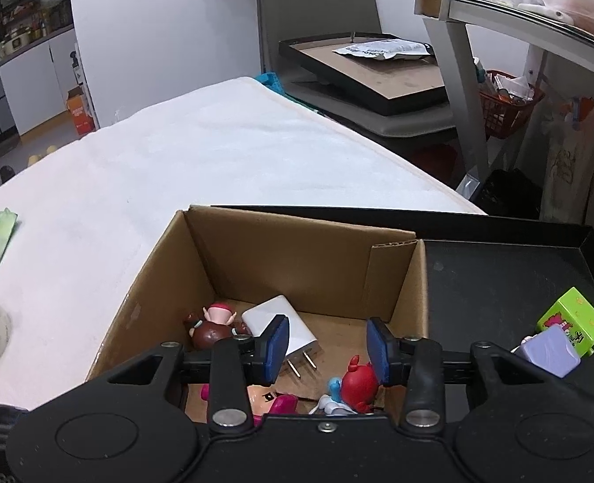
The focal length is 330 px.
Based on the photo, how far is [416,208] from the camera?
1.038 feet

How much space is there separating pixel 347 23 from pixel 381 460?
96.1 centimetres

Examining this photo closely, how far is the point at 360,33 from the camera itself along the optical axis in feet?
2.471

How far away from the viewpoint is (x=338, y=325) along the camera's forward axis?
0.228 metres

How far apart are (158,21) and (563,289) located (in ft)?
5.248

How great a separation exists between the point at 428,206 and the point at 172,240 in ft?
0.816

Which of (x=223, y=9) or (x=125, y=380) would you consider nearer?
(x=125, y=380)

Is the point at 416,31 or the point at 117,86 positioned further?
the point at 117,86

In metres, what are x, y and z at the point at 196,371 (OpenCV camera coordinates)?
(-0.029, 0.036, 0.085)

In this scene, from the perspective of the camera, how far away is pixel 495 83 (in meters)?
0.535

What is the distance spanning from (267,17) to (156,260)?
0.725 metres

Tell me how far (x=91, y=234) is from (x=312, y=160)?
0.922 ft

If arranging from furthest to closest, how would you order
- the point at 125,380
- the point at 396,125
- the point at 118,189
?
the point at 396,125
the point at 118,189
the point at 125,380

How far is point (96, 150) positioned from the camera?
49.2 cm

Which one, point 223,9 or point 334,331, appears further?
point 223,9

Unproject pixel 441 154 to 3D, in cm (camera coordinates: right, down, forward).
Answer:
(31.4, -19.2, 65.5)

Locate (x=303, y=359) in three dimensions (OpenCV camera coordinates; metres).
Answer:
(0.003, 0.078, 0.207)

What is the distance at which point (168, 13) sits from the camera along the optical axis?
1.114 metres

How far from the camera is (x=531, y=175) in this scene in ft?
2.086

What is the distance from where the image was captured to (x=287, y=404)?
0.525 ft

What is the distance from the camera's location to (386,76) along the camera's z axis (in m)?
0.627

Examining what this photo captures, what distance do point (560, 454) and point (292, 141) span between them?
435mm

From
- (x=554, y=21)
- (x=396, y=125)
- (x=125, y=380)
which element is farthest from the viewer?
(x=396, y=125)
